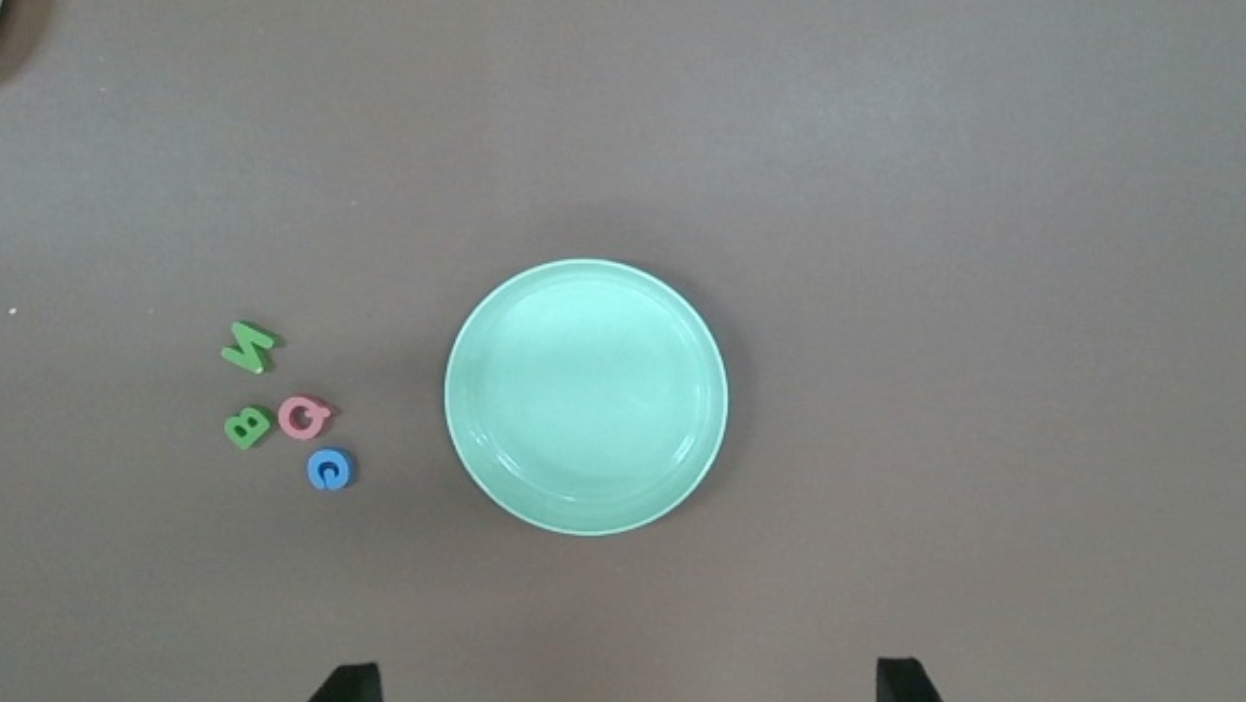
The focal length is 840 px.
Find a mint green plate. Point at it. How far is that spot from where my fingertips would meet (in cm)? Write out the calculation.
Where the fingertips would meet: at (630, 675), depth ≈ 16.4 cm
Mint green plate: at (586, 383), depth ≈ 60.7 cm
Forward = object depth - fingertip depth = 60.7 - 16.4 = 44.3 cm
Right of the fingertips ≈ -6.1 cm
Down from the fingertips ≈ -5.1 cm
Straight-line distance = √(forward² + right² + down²) = √(44.3² + (-6.1)² + (-5.1)²) = 45.0 cm
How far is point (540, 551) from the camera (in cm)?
63.5
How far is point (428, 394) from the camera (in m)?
0.613
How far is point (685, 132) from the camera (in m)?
0.579
